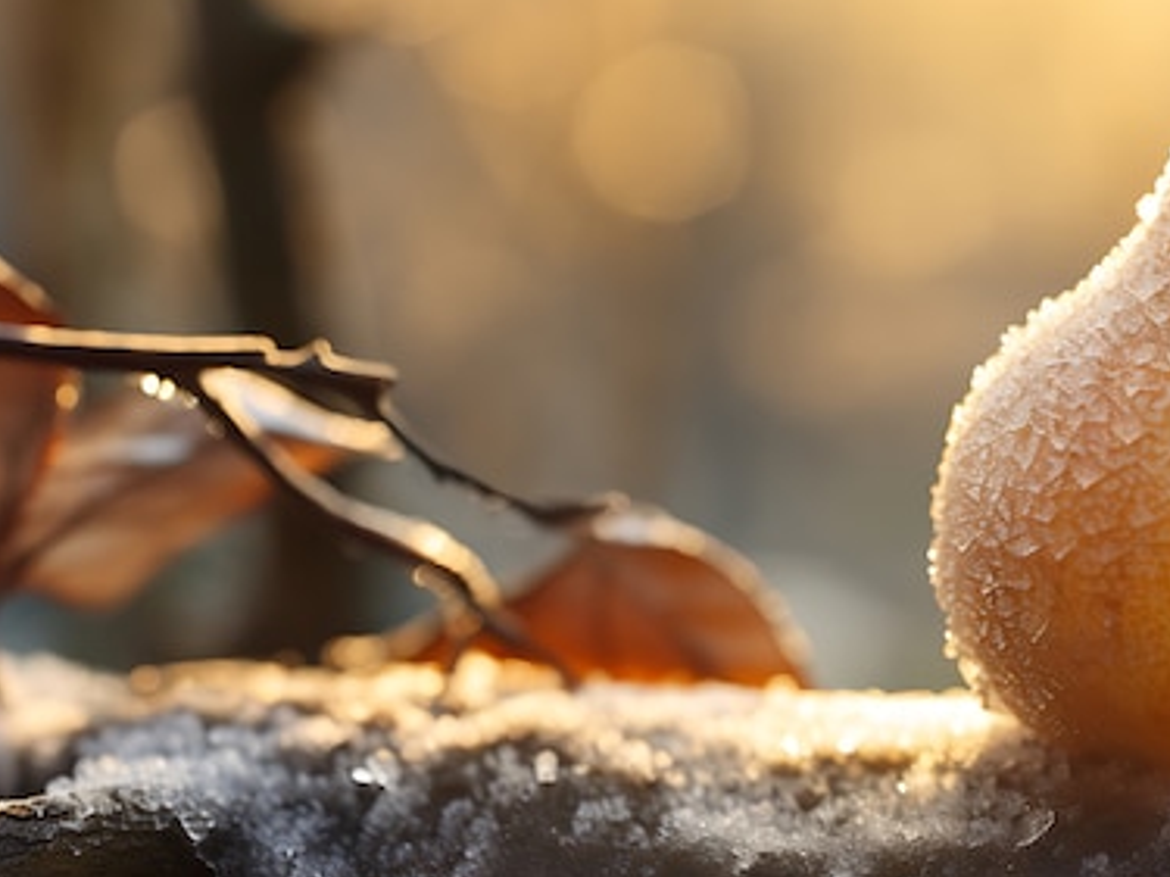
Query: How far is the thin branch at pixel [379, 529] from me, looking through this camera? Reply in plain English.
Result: The distance from the camera to the thin branch at pixel [379, 529] comes out to 0.397 metres.
